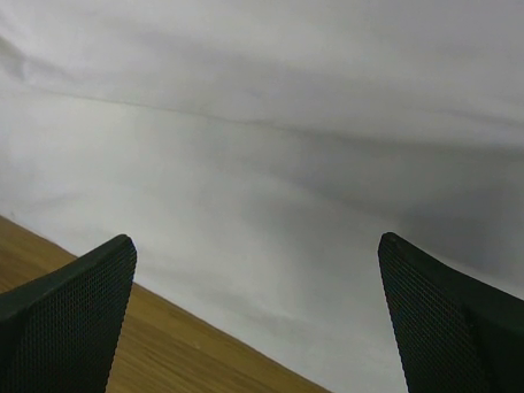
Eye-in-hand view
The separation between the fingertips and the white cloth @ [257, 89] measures 5.7 cm.
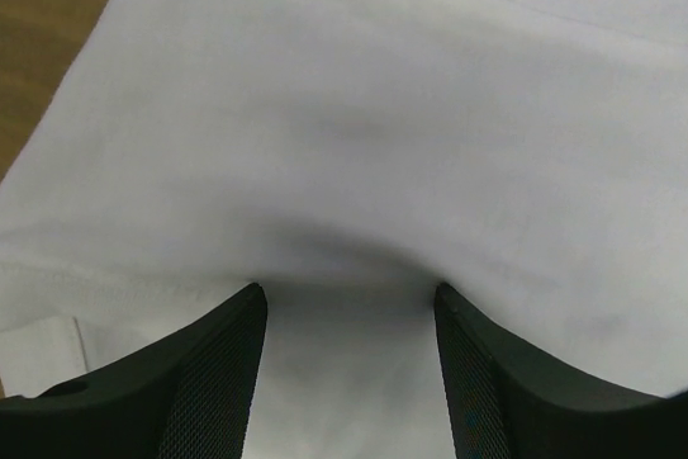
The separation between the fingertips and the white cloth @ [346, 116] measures 5.2 cm.
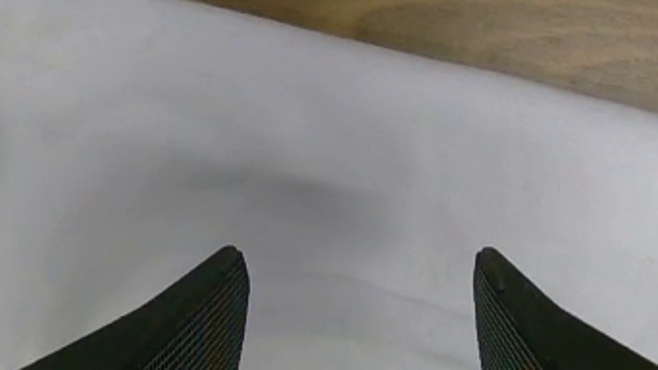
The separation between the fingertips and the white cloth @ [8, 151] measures 8.8 cm.
